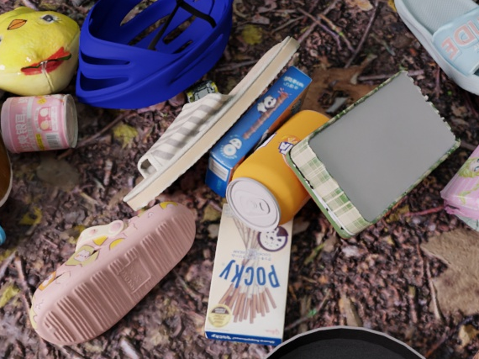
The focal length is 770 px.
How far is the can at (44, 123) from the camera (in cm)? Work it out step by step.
Edge pixels: (0, 123), (77, 123)
True size across the line of sight ≈ 9.2 cm
Apparent size = 77 − 0 = 77 px
Depth = focal length × true size / apparent size = 770 × 9.2 / 77 = 92.0 cm
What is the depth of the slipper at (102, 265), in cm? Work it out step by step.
Edge pixels: (41, 338), (176, 202)
True size across the line of sight ≈ 20.2 cm
Apparent size = √((176 − 41)² + (338 − 202)²) = 192 px
Depth = focal length × true size / apparent size = 770 × 20.2 / 192 = 81.0 cm
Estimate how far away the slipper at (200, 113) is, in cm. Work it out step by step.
Edge pixels: (287, 37), (123, 201)
True size across the line of sight ≈ 26.3 cm
Apparent size = √((287 − 123)² + (201 − 37)²) = 232 px
Depth = focal length × true size / apparent size = 770 × 26.3 / 232 = 87.3 cm
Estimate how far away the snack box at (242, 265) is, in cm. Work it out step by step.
Edge pixels: (226, 203), (210, 339)
True size across the line of sight ≈ 14.7 cm
Apparent size = √((226 − 210)² + (339 − 203)²) = 137 px
Depth = focal length × true size / apparent size = 770 × 14.7 / 137 = 82.6 cm
